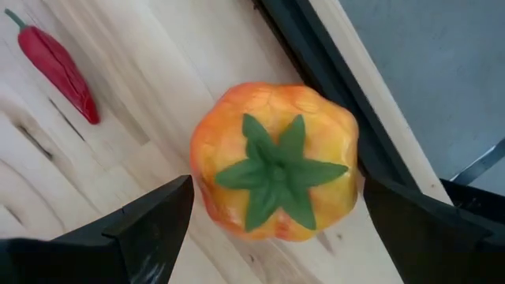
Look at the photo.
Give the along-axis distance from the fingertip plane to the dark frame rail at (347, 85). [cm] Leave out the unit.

5.2

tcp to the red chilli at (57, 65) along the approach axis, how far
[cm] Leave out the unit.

4.4

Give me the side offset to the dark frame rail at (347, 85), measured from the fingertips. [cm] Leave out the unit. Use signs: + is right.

+4.2

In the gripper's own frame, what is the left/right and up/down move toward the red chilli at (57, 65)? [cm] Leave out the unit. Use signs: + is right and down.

(-11.5, -4.7)

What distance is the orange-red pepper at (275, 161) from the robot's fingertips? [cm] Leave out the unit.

1.4

